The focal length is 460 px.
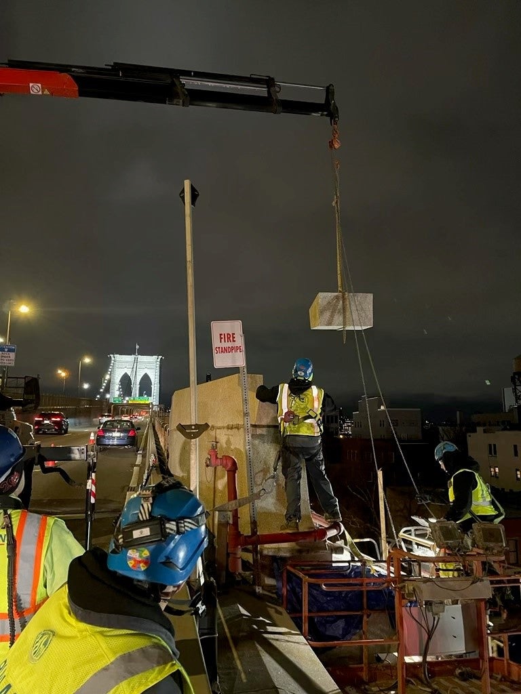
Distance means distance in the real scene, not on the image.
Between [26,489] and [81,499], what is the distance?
797 cm

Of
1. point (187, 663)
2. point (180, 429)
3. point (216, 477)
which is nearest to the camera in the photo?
point (187, 663)

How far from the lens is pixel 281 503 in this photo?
294 inches

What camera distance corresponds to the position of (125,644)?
140 centimetres

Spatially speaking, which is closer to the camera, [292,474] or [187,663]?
[187,663]

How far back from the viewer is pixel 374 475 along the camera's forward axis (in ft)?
154

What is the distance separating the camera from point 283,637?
191 inches

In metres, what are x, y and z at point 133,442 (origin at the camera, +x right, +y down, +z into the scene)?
(-6.27, 4.70, 22.44)

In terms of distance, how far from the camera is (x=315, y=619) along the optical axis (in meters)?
5.91

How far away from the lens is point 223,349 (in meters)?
5.77

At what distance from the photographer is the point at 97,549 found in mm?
1838

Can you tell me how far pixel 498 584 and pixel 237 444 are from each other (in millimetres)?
4105

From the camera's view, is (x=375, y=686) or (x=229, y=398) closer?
(x=375, y=686)

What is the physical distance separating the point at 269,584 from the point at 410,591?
2.10 m

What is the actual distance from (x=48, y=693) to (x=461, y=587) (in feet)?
17.4

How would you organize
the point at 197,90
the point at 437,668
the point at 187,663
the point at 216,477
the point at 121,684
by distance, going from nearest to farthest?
the point at 121,684 → the point at 187,663 → the point at 437,668 → the point at 216,477 → the point at 197,90

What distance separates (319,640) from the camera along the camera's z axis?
586 centimetres

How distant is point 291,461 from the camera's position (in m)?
6.76

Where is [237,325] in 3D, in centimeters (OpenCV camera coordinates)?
(-29, -27, 581)

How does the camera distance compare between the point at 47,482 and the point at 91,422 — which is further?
the point at 91,422

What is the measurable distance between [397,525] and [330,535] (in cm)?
3742

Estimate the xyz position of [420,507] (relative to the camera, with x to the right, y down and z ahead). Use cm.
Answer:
(1338, 1338, 3797)

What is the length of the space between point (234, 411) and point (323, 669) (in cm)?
387
